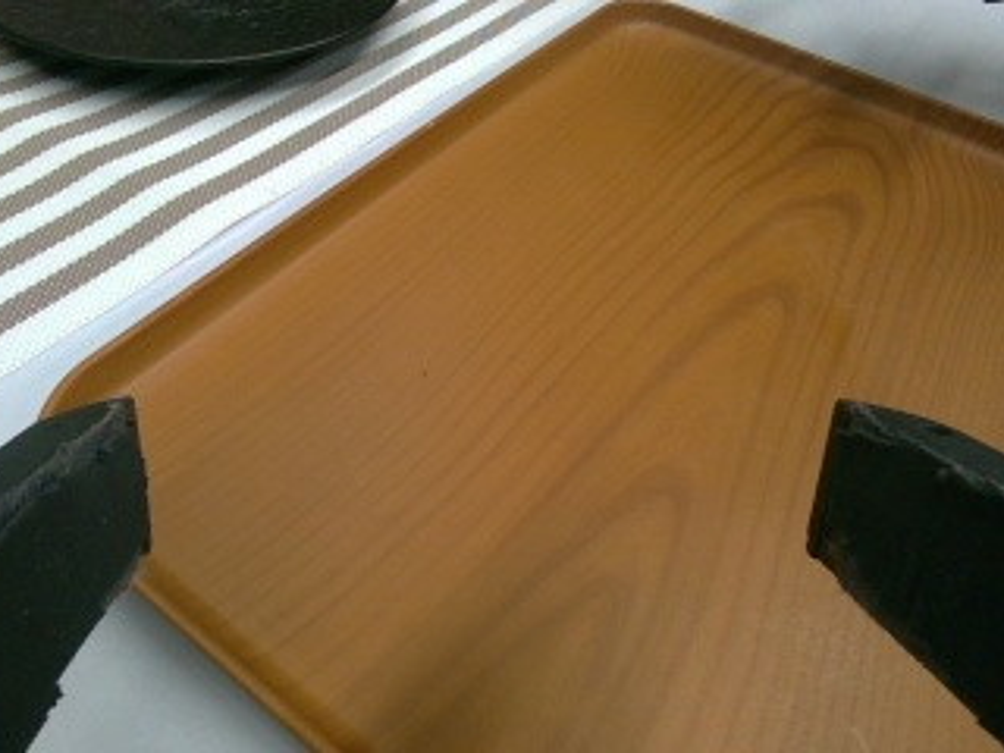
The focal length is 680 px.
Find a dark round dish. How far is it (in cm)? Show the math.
Location: (120, 32)
Endpoints: (4, 34), (356, 34)
Span in the image = 356 - 4 = 352 px
Real span ~ 14.2 cm
Distance from the camera = focal length * real span / span in the image = 680 * 14.2 / 352 = 27.4 cm
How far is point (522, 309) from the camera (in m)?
0.224
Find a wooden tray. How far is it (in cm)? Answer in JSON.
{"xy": [487, 393], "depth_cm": 20.2}
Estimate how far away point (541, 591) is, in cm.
16.6
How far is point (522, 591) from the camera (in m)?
0.166
